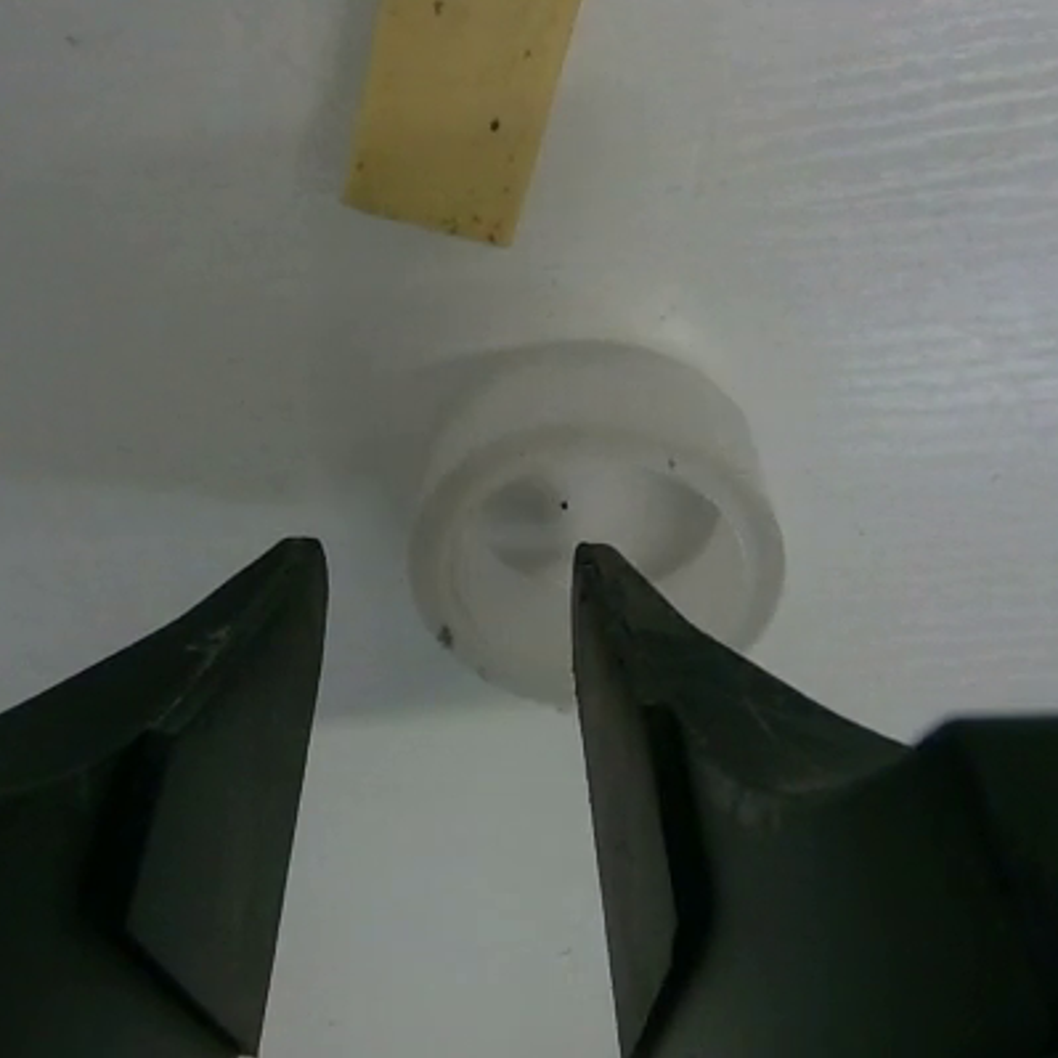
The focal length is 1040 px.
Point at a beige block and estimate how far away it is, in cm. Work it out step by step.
Location: (473, 19)
Opposite edges: (371, 61), (551, 107)
Size in the image = sqrt((551 - 371)**2 + (107 - 61)**2) = 186 px
Physical size ~ 2.1 cm
Distance from the camera = focal length * physical size / size in the image = 1040 * 2.1 / 186 = 11.7 cm
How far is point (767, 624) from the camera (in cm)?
15.4
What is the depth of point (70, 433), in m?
0.157
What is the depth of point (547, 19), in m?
0.113
